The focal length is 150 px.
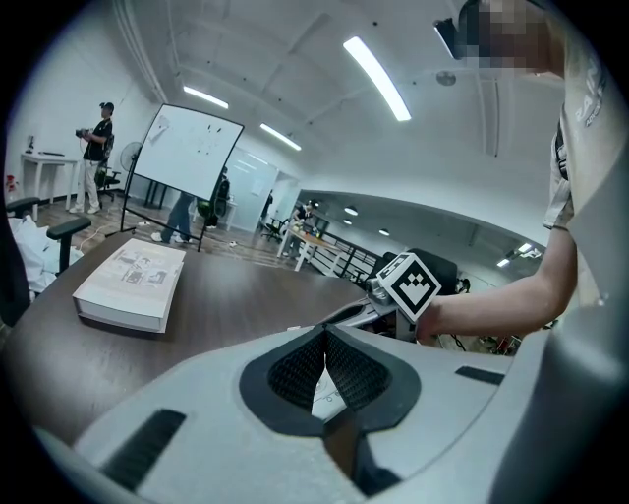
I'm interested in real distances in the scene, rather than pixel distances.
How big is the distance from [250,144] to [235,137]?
3.609m

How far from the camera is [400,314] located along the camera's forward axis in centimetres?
16.7

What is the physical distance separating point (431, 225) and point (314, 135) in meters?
4.646

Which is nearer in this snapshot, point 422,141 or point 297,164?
point 422,141

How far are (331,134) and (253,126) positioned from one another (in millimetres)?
2487

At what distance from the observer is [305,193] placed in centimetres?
488.2

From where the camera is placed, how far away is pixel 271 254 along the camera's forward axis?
3398 mm

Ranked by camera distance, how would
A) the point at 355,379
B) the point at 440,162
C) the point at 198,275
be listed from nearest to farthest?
1. the point at 355,379
2. the point at 198,275
3. the point at 440,162

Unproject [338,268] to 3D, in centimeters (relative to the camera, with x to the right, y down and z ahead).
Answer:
(48.2, 38.9, 369.6)

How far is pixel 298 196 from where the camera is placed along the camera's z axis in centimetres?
494.7

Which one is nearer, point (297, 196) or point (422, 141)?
point (422, 141)

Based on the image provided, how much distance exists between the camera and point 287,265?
3.131m

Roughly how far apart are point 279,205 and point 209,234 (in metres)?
2.769

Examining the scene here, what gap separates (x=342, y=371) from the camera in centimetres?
7.9

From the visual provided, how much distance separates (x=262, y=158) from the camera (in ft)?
13.594

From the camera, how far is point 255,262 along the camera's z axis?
2.553 metres

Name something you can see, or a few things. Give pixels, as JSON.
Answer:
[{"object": "whiteboard", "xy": [192, 153]}]

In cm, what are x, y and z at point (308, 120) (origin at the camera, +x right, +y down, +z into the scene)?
(-31.0, -363.1, 329.0)
